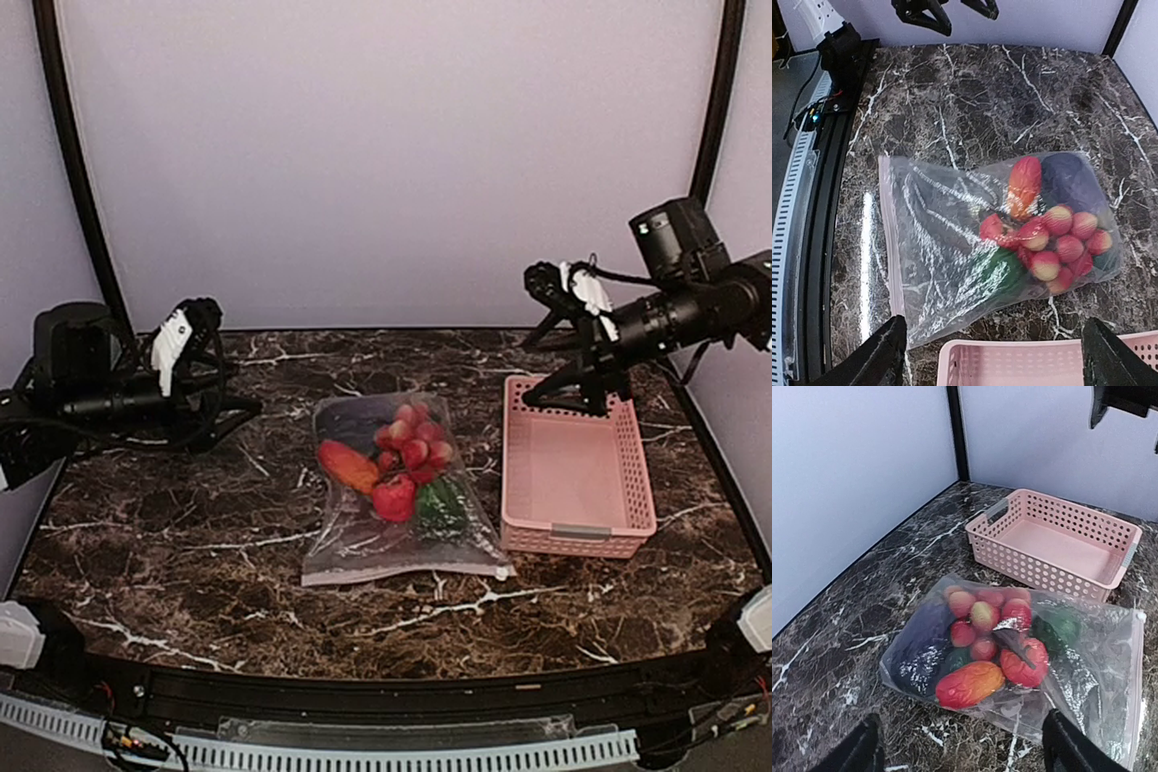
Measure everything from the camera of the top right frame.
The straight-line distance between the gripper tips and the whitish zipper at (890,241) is 0.342 m.
